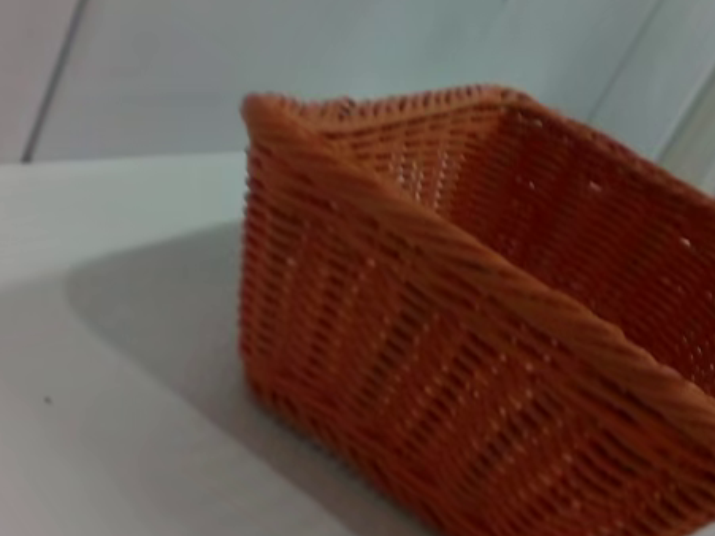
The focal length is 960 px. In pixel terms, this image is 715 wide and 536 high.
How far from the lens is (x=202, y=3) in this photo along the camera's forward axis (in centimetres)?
43.5

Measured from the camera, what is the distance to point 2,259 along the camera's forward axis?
0.349 m

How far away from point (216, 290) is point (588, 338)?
191 millimetres

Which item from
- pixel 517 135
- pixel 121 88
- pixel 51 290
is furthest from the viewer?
pixel 517 135

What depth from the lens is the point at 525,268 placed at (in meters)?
0.538

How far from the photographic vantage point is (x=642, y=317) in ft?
1.676

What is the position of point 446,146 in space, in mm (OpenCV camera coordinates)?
(44, -61, 480)

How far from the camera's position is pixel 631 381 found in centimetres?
24.7

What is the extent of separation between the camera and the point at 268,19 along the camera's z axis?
48.2 centimetres

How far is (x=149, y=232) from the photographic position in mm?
418

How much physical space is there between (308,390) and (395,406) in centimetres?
3.4

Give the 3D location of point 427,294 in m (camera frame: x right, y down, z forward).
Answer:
(0.020, 0.007, 0.274)

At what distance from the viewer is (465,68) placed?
0.710 metres

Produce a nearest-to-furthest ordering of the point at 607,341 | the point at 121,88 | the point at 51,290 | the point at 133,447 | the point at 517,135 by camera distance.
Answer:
the point at 607,341 < the point at 133,447 < the point at 51,290 < the point at 121,88 < the point at 517,135

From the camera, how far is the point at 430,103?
1.464ft

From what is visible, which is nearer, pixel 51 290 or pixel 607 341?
pixel 607 341

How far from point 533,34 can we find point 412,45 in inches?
7.41

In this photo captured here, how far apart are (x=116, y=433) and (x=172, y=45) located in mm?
209

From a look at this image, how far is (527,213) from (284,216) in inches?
10.36

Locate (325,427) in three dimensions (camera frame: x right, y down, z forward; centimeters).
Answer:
(-1.1, 5.3, 32.3)

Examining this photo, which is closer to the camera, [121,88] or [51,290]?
[51,290]

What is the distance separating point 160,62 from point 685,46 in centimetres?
91.8
